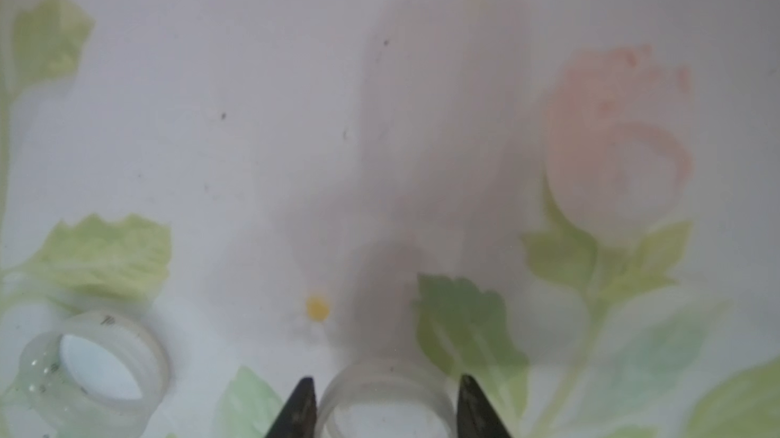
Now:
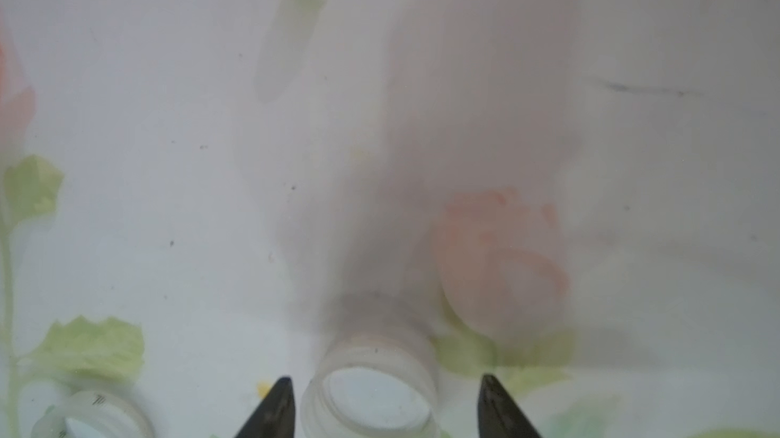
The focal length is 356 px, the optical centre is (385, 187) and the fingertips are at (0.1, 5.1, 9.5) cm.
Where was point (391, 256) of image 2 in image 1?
[490, 133]
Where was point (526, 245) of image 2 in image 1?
[651, 118]
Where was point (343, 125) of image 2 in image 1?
out of view
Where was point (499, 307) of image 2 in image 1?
[608, 195]
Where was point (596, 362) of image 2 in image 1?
[706, 263]
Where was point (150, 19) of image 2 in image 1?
out of view
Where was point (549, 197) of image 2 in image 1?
[685, 60]
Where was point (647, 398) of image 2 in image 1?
[755, 305]
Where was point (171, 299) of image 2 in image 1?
[214, 190]
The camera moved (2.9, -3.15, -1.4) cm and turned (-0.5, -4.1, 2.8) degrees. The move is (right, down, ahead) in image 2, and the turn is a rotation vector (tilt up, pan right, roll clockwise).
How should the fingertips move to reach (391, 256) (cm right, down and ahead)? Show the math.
Same point in image 1: (490, 133)
Lens distortion: small
Without the rotation = (490, 133) rotated by (0.5, 4.1, -2.8) degrees = (516, 123)
Parallax in y = 123 - 256 = -133 px
Pixels from centre = 123 - 187 = -64 px
Depth = (focal length * move down - pixels from centre * move ahead) / parallax = (356 * (-3.15) - (-64) * (-1.4)) / (-133) = (-1121.4 - 89.6) / (-133) = -1211 / (-133) = 9.1 cm
Right of the camera ~ 0.1 cm
Down from the camera ~ 1.6 cm
From the fingertips = (right, down, depth) - fingertips = (0.1, 1.6, 9.1) - (0.1, 5.1, 9.5) = (0.0, -3.5, -0.4) cm
Between the fingers? no
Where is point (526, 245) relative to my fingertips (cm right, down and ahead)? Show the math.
Same point in image 1: (651, 118)
Lens distortion: small
Without the rotation = (651, 118) rotated by (0.5, 4.1, -2.8) degrees = (689, 96)
Parallax in x = 689 - 526 = 163 px
Pixels from centre = 689 - 385 = 304 px
Depth = (focal length * move right - pixels from centre * move ahead) / parallax = (356 * 2.9 - 304 * (-1.4)) / 163 = (1032.4 - (-425.6)) / 163 = 1458 / 163 = 8.9 cm
Right of the camera ~ 3.5 cm
Down from the camera ~ 1.3 cm
From the fingertips = (right, down, depth) - fingertips = (3.5, 1.3, 8.9) - (0.1, 5.1, 9.5) = (3.4, -3.8, -0.6) cm
Between the fingers? no
